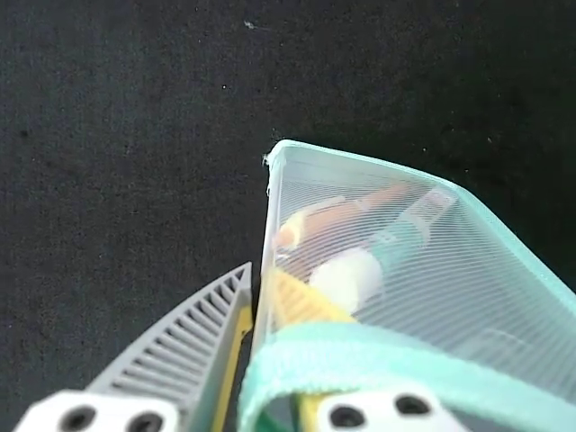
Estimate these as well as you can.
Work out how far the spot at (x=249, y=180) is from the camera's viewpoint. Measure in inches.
Approx. 10.0 in
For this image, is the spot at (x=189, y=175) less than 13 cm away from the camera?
No
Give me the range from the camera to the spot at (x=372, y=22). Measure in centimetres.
Approx. 24.8 cm
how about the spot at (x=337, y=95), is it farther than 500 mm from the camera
No
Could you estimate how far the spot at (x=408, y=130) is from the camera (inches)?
Approx. 9.9 in
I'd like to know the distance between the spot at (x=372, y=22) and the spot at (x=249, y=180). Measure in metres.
Approx. 0.121 m
